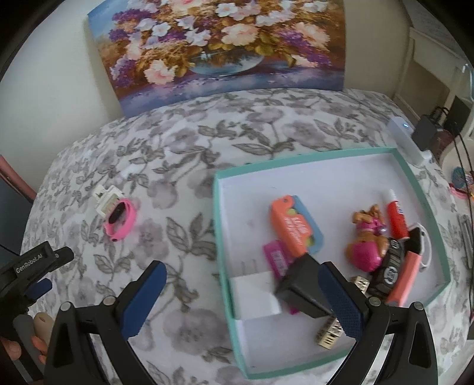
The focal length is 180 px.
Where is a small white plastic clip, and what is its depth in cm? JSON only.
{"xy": [104, 199], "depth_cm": 22.3}
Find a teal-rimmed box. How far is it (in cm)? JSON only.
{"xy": [227, 298], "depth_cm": 15.5}
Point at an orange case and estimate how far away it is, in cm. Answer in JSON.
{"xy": [288, 226], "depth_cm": 18.2}
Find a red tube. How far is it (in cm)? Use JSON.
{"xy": [396, 215], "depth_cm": 16.7}
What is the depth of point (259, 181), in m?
0.236
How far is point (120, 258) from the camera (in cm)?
21.7
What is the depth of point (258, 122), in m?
0.299
